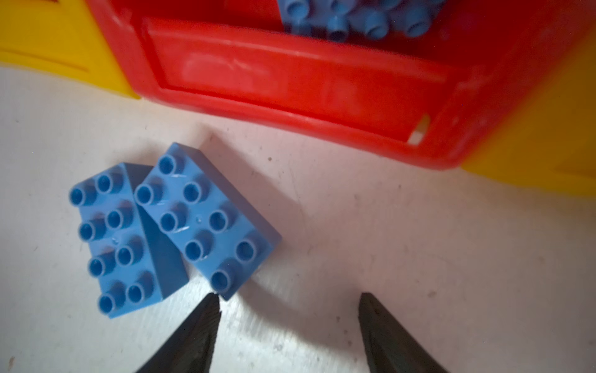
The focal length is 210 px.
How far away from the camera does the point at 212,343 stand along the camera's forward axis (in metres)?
0.087

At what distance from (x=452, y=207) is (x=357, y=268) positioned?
1.97 inches

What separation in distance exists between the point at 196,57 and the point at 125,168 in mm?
63

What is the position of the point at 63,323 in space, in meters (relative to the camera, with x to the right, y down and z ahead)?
(-0.136, 0.077, 0.125)

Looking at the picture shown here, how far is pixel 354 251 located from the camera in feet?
0.330

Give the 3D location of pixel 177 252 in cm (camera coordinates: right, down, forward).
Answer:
(-6.0, 3.3, 11.1)

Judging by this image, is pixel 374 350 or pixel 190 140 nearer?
pixel 374 350

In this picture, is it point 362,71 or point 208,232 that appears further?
point 208,232

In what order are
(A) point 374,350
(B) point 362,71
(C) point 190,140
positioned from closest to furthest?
(B) point 362,71
(A) point 374,350
(C) point 190,140

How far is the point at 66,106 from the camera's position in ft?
0.419

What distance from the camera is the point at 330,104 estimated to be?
0.226ft

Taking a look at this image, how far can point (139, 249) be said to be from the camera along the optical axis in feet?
0.317

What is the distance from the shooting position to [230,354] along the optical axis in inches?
4.29

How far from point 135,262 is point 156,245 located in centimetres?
1.0

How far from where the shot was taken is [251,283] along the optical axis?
10.8 cm

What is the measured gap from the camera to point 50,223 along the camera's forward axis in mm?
128

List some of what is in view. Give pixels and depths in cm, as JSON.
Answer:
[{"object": "red bin", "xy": [290, 80], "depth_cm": 6.8}]

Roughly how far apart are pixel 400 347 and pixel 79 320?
0.172m
